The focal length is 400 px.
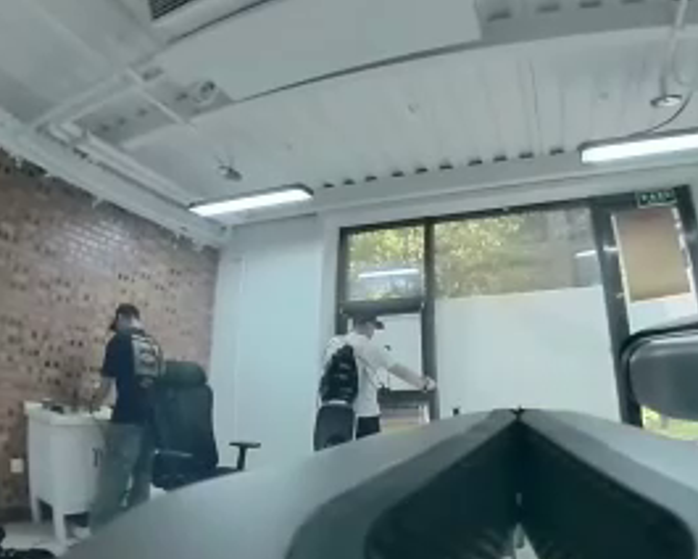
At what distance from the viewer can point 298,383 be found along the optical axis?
13.220 ft

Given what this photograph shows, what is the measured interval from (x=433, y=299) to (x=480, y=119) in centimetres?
174.0

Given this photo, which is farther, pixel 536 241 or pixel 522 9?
pixel 536 241

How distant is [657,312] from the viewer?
2.699 metres

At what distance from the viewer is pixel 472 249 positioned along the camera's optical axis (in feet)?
12.064

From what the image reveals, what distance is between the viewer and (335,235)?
169.87 inches

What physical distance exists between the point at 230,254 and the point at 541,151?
3.473m

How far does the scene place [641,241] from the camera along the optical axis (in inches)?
112.16

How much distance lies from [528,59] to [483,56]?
0.443 metres

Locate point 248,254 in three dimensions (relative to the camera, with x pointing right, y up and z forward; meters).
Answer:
(-1.081, 0.256, 4.633)

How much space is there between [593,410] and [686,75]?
2781 millimetres

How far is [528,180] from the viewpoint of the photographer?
3.121m

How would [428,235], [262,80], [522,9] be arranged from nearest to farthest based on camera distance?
[522,9], [262,80], [428,235]

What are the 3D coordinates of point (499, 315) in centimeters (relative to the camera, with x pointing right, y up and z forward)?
(130.2, -34.6, 344.0)

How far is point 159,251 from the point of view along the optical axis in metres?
4.143

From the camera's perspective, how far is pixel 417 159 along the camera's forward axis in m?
3.418

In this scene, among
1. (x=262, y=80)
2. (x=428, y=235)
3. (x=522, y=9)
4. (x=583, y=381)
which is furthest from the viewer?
(x=428, y=235)

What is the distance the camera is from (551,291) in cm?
322.7

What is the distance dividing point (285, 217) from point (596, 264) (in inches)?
126.48

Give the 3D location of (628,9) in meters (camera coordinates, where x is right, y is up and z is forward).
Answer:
(1.323, 1.431, 1.426)

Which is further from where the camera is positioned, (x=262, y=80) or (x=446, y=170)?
(x=446, y=170)

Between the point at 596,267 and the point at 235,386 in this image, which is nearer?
the point at 596,267

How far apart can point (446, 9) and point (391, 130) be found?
62.23 inches
